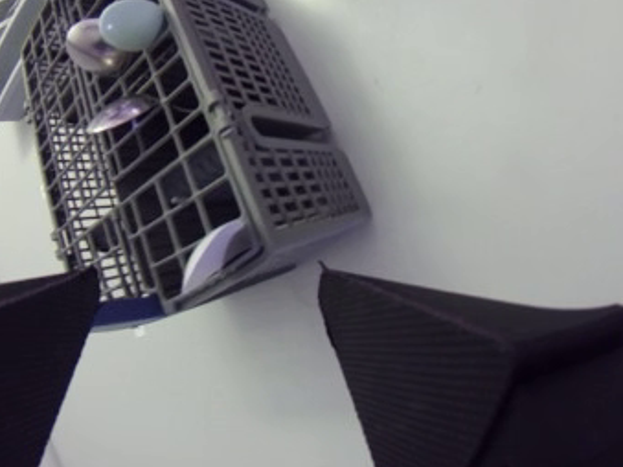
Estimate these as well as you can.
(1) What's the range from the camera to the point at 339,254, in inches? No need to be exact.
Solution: 11
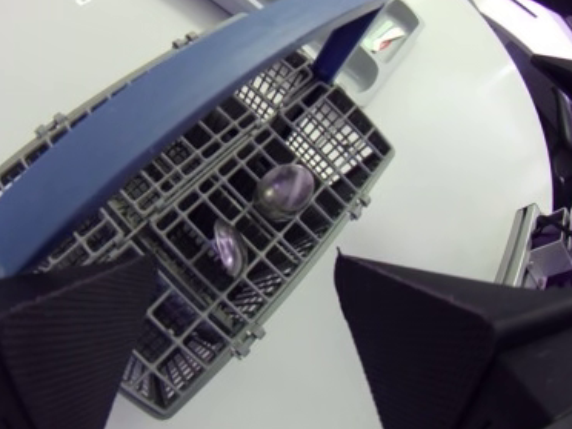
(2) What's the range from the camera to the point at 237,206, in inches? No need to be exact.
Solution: 7
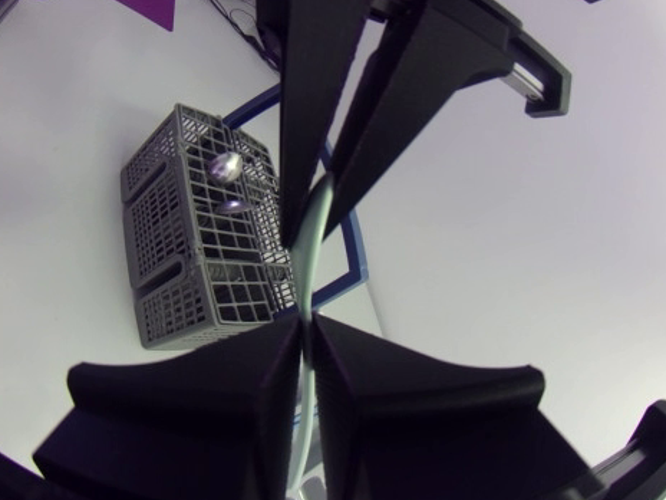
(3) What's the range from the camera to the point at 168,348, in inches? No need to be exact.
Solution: 11
